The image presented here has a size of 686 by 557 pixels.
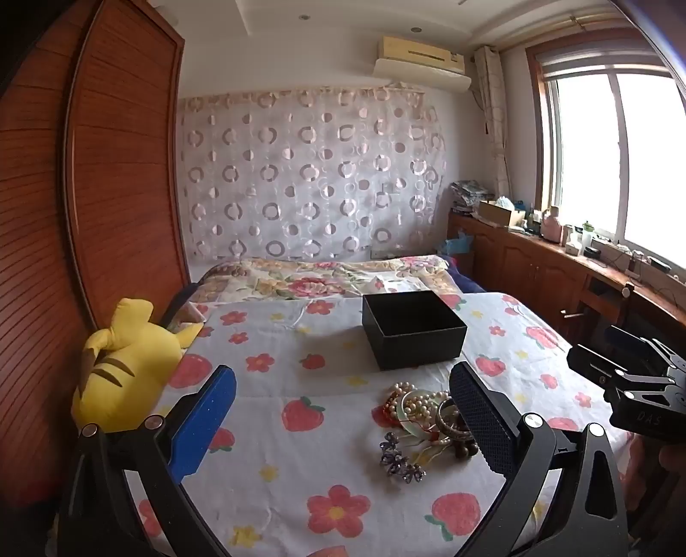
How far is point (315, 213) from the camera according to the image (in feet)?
6.918

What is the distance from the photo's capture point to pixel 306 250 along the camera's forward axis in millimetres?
2225

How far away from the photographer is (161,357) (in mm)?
532

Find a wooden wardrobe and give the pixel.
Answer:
(86, 193)

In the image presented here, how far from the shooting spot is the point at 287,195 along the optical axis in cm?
201.1

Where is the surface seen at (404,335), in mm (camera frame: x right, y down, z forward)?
(79, 56, 324)

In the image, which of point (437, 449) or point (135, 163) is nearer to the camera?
point (437, 449)

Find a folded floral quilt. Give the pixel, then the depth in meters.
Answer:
[325, 279], 1.364 meters

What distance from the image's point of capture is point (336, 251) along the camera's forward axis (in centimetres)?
226.9

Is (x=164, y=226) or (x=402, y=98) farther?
(x=402, y=98)

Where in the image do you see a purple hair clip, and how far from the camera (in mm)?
(398, 461), 208 mm

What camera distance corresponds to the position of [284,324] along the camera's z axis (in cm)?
45.9

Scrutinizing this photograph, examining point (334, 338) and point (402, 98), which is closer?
point (334, 338)

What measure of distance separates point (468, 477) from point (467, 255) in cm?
198.8

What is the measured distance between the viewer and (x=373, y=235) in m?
2.258

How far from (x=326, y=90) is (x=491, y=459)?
2352mm

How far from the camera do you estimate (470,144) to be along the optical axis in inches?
78.52

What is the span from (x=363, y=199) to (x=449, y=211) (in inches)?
32.90

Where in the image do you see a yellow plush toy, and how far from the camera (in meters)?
[124,364], 0.439 meters

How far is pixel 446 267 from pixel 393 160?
1.136 metres

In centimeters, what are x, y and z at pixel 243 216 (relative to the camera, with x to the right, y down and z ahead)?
(-81.9, -62.6, 202.1)
